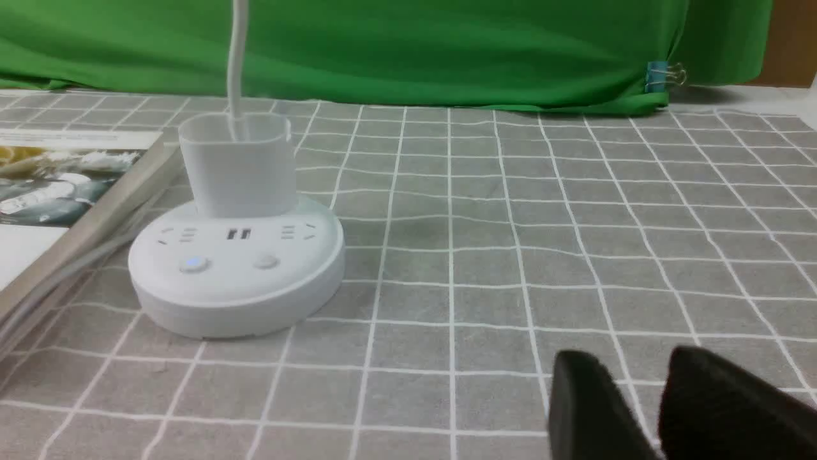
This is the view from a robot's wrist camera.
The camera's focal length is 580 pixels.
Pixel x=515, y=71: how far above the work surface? 3.9 cm
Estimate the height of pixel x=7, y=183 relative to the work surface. 3.6 cm
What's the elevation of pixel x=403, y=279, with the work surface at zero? 0.0 cm
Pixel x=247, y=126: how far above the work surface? 8.7 cm
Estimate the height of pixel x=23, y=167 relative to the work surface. 3.6 cm
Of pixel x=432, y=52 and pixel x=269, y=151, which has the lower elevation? Pixel x=432, y=52
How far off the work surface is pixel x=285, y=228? 2.9 cm
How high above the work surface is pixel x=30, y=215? 3.6 cm
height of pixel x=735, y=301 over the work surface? 0.0 cm
